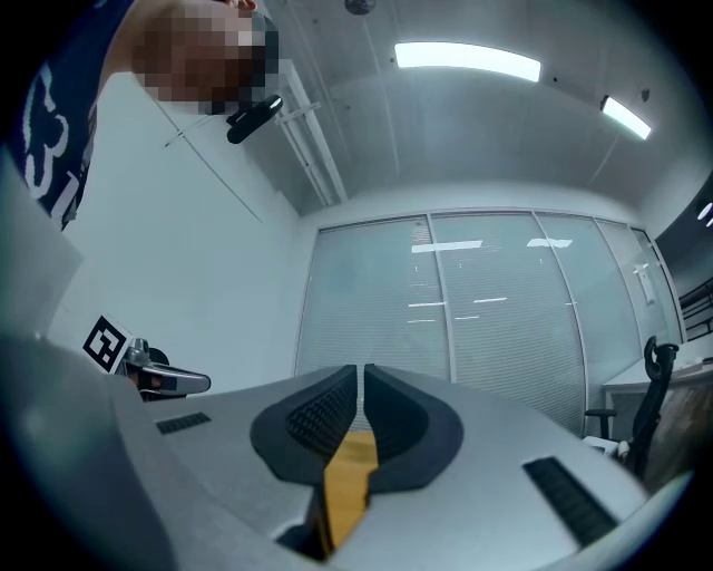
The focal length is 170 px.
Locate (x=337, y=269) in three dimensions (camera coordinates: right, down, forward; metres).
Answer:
(-0.181, -0.115, 1.372)

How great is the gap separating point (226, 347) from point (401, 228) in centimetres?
155.1

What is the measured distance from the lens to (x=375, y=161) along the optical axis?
1865mm

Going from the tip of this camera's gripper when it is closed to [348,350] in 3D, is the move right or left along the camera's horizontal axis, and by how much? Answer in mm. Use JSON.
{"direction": "left", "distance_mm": 66}

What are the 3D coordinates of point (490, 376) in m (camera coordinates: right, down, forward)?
(0.782, 0.553, 0.776)

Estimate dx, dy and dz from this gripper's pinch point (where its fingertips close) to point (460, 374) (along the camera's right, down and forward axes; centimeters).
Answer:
(60.7, 48.4, 73.3)

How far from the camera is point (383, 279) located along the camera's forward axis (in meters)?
1.23

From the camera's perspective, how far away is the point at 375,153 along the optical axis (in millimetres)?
1816

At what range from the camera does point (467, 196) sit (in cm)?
130.5

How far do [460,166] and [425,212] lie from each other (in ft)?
2.94

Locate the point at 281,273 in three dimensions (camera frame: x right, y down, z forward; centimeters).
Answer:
(-68.6, -8.4, 141.1)

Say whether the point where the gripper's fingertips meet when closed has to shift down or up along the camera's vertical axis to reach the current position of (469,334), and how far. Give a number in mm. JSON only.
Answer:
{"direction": "down", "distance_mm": 261}

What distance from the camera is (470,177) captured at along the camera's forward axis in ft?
4.55

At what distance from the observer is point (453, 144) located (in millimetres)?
1537

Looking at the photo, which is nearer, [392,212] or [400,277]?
[400,277]

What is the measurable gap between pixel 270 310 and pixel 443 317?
4.190 feet

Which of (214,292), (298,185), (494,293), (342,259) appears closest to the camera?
(214,292)

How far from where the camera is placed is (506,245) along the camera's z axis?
1.04 meters

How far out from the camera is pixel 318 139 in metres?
1.10

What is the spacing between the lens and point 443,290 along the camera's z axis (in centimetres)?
106.4

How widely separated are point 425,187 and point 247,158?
162.1cm

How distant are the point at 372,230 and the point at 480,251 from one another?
89.2 centimetres

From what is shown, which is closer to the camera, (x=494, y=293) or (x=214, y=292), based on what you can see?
(x=214, y=292)

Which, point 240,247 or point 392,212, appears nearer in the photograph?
point 240,247

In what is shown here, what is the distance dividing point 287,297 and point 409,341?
39.87 inches

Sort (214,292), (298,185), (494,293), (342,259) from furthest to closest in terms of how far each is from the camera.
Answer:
(298,185) → (342,259) → (494,293) → (214,292)

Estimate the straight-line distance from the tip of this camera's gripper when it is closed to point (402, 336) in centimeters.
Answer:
101.6
